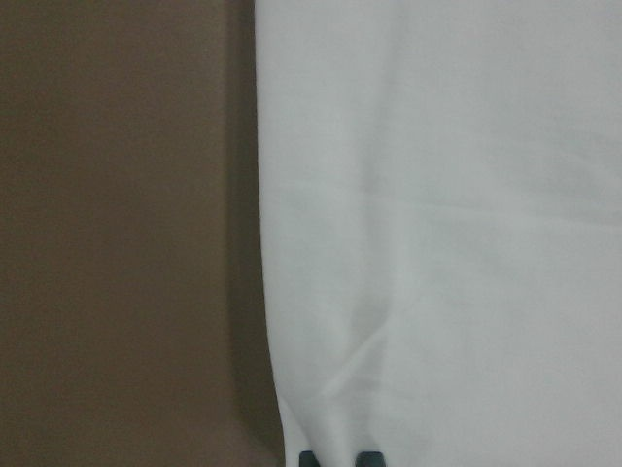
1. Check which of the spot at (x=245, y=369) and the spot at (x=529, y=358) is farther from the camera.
the spot at (x=529, y=358)
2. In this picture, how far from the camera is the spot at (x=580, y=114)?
0.178 meters
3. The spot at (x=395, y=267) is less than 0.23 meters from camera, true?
yes
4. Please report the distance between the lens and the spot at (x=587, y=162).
0.181 meters
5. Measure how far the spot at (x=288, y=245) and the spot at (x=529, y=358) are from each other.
0.108 meters
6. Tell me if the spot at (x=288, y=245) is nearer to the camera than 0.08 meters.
no
